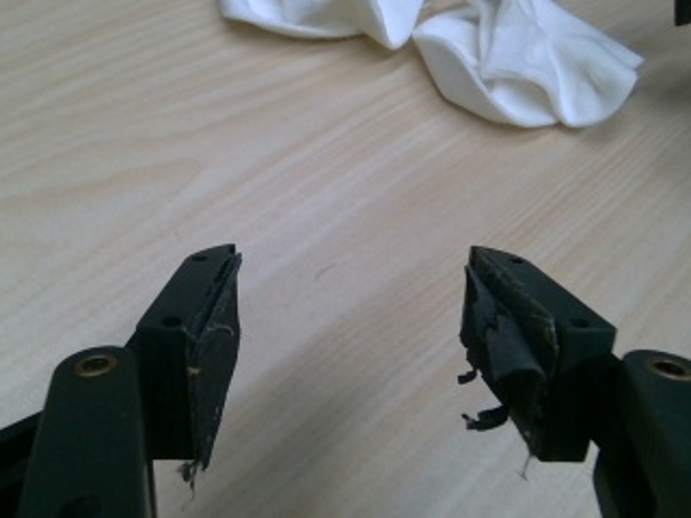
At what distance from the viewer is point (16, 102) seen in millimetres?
161

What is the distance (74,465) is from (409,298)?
0.114 m

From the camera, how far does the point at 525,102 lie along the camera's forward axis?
0.671 ft

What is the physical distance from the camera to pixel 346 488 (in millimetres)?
119

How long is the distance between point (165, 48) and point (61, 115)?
0.176 feet

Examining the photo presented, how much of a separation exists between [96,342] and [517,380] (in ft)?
0.350

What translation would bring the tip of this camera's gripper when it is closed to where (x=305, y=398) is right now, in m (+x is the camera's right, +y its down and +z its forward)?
(-0.013, 0.031, 0.015)

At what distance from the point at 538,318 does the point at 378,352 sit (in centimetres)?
6.9

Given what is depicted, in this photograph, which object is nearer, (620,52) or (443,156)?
(443,156)

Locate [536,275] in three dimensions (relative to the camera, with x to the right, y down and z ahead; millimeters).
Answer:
(35, 3, 89)

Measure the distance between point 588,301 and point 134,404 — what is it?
0.154 metres

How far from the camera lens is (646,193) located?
0.202 m

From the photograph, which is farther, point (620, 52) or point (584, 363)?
point (620, 52)

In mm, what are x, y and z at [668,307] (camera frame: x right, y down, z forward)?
(113, 17, 172)

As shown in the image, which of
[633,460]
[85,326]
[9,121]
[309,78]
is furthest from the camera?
[309,78]

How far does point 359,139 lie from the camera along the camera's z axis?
0.185 metres

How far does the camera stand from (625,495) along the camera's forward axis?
0.066 meters

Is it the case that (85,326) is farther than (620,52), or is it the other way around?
(620,52)

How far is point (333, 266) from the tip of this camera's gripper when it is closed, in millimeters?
39

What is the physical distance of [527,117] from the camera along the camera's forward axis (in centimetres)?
20.2

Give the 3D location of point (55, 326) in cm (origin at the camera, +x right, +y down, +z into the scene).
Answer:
(-8.0, 1.9, 12.4)

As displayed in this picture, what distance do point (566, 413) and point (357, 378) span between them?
0.068 metres

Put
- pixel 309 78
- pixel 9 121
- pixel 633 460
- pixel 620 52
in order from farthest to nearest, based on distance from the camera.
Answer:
pixel 620 52 > pixel 309 78 > pixel 9 121 > pixel 633 460

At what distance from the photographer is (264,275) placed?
0.146m

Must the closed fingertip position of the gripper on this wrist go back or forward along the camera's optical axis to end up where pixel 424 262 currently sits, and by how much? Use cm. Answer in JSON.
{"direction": "forward", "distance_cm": 4.7}

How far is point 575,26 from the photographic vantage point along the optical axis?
0.771 ft

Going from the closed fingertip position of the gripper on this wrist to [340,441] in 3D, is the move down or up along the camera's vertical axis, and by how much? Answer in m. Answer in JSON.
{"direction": "down", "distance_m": 0.041}
